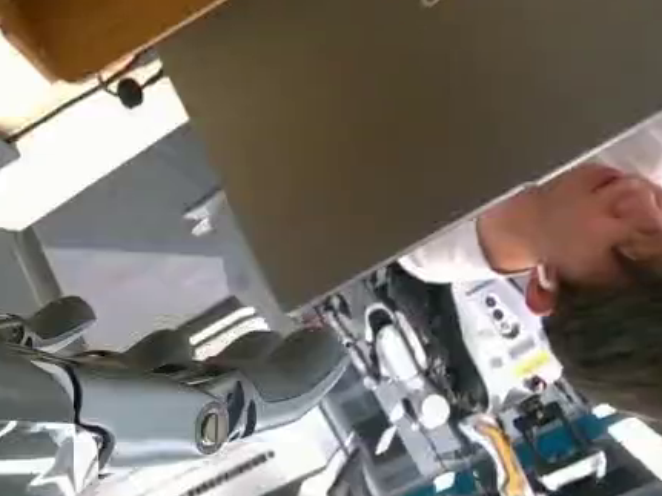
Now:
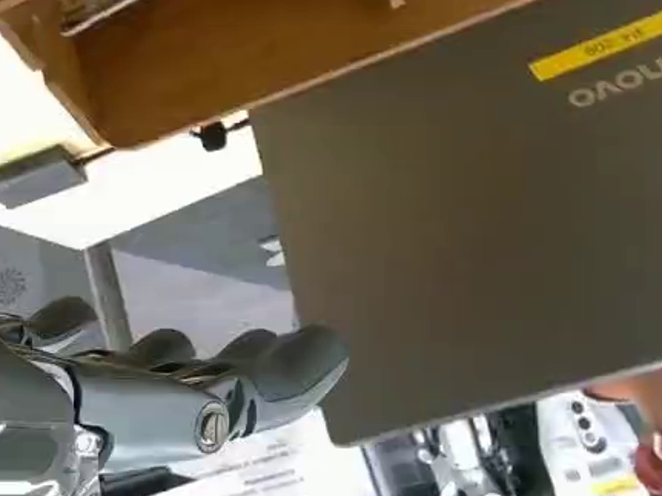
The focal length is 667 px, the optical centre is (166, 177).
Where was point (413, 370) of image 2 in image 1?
[337, 238]
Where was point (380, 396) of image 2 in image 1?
[314, 265]
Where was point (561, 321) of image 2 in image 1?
[442, 173]
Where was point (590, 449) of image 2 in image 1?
[506, 335]
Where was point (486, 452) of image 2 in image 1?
[422, 366]
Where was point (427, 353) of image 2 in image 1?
[346, 223]
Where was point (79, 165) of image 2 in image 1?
[11, 141]
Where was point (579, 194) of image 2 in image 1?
[441, 73]
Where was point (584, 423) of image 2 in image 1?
[498, 314]
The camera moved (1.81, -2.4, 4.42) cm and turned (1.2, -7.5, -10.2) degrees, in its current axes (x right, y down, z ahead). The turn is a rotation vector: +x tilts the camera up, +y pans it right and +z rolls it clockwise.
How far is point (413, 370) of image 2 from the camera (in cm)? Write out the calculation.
Same point in image 1: (337, 238)
Lens distortion: small
Corrected for the turn = (337, 238) rotated by (-1.2, 7.5, 10.2) degrees = (418, 294)
Shift in y = 294 - 370 = -76 px
Pixels from centre = 294 - 177 = 117 px
Depth = (focal length * move down - pixels from centre * move ahead) / shift = (667 * (-2.4) - 117 * 4.42) / (-76) = (-1600.8 - 517.14) / (-76) = -2117.94 / (-76) = 27.9 cm
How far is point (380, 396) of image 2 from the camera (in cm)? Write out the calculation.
Same point in image 1: (314, 265)
Lens distortion: small
Corrected for the turn = (314, 265) rotated by (-1.2, 7.5, 10.2) degrees = (389, 317)
Shift in y = 317 - 396 = -79 px
Pixels from centre = 317 - 177 = 140 px
Depth = (focal length * move down - pixels from centre * move ahead) / shift = (667 * (-2.4) - 140 * 4.42) / (-79) = (-1600.8 - 618.8) / (-79) = -2219.6 / (-79) = 28.1 cm
